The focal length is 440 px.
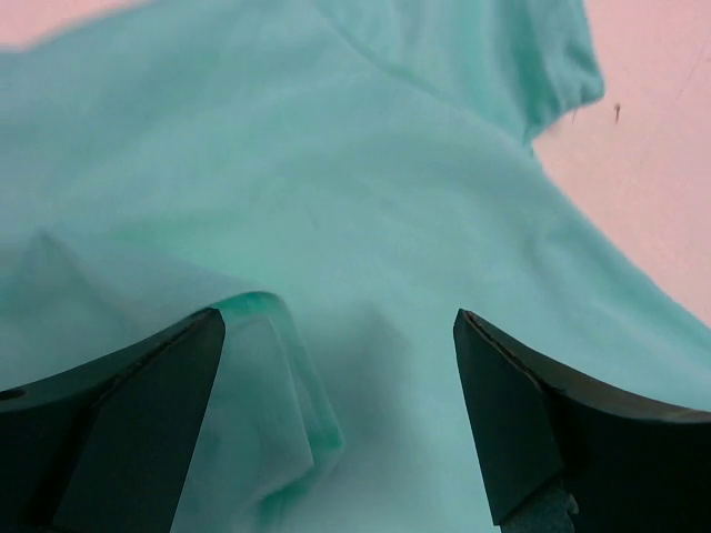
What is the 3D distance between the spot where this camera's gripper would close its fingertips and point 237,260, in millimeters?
56

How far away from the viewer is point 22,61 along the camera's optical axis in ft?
0.53

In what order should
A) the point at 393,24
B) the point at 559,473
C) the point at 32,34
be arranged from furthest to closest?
the point at 393,24
the point at 32,34
the point at 559,473

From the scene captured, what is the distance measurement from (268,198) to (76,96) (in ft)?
0.27

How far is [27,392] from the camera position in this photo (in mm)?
77

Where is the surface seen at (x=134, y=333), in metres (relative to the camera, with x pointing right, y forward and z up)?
(-0.086, 0.168, -0.024)

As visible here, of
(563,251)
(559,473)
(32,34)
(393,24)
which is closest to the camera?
(559,473)

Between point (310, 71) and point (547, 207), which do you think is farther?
point (547, 207)

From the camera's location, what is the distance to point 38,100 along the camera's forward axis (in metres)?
0.16

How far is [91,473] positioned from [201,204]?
119mm

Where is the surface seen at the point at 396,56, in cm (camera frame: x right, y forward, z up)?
(1.9, 19.9, 10.0)

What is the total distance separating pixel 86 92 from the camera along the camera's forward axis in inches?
6.54

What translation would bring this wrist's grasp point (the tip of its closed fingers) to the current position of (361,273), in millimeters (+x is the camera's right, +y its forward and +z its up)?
(9, 43, 16)

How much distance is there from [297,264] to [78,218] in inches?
3.36

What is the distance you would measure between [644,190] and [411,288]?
0.485 feet

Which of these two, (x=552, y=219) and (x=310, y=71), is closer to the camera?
(x=310, y=71)

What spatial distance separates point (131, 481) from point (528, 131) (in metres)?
0.22

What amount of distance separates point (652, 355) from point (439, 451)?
0.435 ft

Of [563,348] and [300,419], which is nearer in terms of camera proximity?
[300,419]

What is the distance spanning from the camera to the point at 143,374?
9.5 cm

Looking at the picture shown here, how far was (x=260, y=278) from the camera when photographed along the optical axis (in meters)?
0.18

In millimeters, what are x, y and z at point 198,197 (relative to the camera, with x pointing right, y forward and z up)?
(-64, 176, 31)

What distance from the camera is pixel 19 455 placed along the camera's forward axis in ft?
0.20

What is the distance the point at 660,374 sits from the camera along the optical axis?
235 millimetres

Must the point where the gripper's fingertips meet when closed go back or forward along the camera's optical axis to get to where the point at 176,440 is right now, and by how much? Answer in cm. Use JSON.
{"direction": "back", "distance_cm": 3.7}

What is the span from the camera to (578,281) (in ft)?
0.73

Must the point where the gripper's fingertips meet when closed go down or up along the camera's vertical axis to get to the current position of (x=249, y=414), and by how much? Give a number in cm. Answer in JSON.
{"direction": "down", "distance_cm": 4.1}
